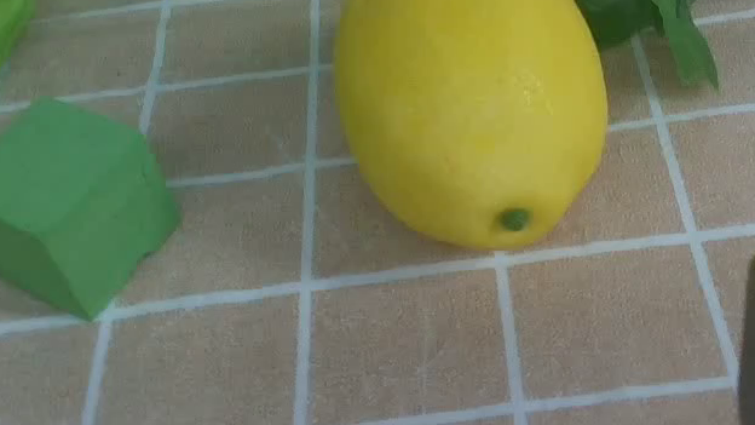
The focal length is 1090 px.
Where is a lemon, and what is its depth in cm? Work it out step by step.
Location: (470, 81)
Opposite edges: (340, 119), (600, 64)
Span in pixels = sqrt((600 - 340)^2 + (119 - 64)^2) = 266 px
True span: about 6.2 cm
Depth = focal length * true span / span in pixels = 1090 * 6.2 / 266 = 25.4 cm
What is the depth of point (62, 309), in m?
0.271
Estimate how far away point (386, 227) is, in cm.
28.1
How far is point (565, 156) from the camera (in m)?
0.243
